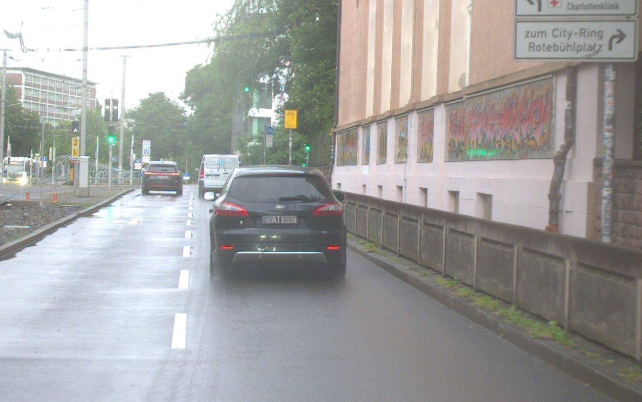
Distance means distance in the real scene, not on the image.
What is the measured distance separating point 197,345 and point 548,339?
291 centimetres

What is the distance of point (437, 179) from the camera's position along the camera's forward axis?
1415 inches

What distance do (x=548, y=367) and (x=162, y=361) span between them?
2.96m

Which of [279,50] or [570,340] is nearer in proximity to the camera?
[570,340]

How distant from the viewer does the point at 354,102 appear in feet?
189

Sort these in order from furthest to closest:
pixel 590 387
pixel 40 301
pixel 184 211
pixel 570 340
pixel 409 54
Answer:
pixel 184 211, pixel 409 54, pixel 40 301, pixel 570 340, pixel 590 387

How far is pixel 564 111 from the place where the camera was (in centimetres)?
2281

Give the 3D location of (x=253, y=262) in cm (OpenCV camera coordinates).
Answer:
(-84, 77, 1977)

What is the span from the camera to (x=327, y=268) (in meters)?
20.5

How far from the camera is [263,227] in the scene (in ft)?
64.8

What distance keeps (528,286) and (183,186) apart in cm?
5702

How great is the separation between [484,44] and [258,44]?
45.5 m

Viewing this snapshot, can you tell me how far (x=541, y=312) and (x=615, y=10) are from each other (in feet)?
18.0

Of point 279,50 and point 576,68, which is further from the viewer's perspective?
point 279,50

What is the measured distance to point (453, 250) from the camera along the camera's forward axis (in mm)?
19697

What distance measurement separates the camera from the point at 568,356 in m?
12.3

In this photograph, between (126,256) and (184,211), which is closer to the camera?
(126,256)

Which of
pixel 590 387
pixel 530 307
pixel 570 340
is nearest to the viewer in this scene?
pixel 590 387

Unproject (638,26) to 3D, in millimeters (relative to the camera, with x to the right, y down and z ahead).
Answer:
(3723, -2035, 18574)

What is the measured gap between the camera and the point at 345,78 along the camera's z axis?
6611 centimetres

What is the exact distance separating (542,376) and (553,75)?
40.9 feet

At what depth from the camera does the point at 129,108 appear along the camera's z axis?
76.1m

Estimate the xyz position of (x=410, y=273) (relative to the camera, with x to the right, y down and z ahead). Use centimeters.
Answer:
(121, 98, 2157)
